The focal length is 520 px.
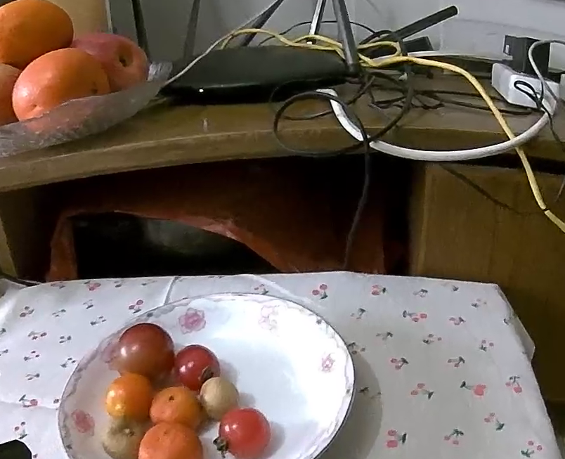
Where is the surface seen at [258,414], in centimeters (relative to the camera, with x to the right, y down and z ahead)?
(-1.4, 10.2, 27.6)

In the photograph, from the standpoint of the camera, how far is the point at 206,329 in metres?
0.372

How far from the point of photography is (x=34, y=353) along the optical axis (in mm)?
389

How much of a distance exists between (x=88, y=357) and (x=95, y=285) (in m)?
0.155

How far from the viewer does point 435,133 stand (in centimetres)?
39.6

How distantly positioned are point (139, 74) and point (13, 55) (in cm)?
12.6

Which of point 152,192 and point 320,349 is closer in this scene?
point 320,349

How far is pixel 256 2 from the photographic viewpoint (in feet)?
2.408

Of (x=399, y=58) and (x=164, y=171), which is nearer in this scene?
(x=399, y=58)

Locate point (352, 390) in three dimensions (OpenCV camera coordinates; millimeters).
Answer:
(39, 88, 277)

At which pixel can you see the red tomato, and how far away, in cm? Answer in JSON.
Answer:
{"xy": [244, 433], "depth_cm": 26.7}

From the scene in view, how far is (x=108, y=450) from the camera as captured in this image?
265 millimetres

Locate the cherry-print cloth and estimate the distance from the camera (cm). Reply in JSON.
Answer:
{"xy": [445, 394], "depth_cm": 31.2}

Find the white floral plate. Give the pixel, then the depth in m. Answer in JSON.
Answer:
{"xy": [297, 310], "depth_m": 0.353}

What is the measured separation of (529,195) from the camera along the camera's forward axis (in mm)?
397

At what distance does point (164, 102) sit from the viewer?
0.541m

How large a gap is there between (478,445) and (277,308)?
0.164m

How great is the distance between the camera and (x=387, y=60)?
488mm

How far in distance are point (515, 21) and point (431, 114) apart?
0.335 m

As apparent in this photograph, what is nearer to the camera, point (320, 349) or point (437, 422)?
point (437, 422)
